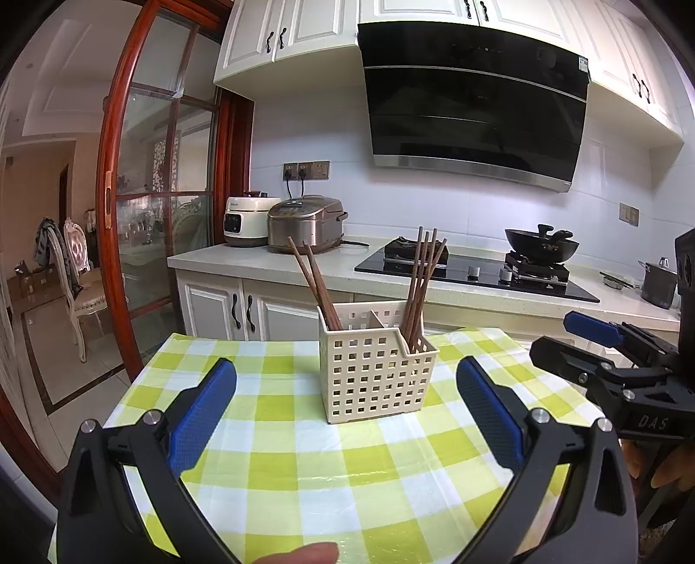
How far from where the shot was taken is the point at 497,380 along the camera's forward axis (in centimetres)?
41.4

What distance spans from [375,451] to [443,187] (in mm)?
1101

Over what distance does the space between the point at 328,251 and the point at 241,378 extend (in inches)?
28.01

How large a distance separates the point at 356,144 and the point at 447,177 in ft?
1.476

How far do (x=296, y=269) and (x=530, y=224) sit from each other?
1040mm

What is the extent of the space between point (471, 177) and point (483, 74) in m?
0.486

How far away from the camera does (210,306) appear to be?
3.020ft

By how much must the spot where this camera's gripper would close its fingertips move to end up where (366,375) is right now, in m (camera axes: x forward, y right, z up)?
(0.179, 0.024, -0.072)

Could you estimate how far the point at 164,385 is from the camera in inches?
13.94

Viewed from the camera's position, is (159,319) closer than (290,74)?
No

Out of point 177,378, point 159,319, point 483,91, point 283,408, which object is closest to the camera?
point 283,408

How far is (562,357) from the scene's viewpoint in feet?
0.343

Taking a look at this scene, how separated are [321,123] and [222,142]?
0.555 metres

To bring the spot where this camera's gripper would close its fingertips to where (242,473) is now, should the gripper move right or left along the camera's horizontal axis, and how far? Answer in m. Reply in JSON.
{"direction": "left", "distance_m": 0.118}

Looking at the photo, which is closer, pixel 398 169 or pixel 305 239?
pixel 305 239

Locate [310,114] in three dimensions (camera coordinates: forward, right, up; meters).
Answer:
(1.162, -0.186, 0.874)

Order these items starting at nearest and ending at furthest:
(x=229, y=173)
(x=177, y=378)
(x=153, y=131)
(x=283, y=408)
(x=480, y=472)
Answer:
(x=480, y=472)
(x=283, y=408)
(x=177, y=378)
(x=153, y=131)
(x=229, y=173)

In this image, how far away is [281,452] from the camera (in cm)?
27.4

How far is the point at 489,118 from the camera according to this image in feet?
2.489

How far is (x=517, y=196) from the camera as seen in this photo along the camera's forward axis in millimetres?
989

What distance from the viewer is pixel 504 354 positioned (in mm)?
500

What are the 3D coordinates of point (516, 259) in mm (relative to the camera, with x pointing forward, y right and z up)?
(787, 581, 89)

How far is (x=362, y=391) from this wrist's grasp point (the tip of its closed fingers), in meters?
0.214

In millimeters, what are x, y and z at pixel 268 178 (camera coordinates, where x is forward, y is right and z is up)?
(1328, -425, 577)

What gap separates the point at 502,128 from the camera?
0.767 meters

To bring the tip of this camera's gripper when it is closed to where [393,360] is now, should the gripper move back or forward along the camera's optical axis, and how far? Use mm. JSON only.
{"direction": "forward", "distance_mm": 179}

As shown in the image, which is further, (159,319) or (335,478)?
(159,319)
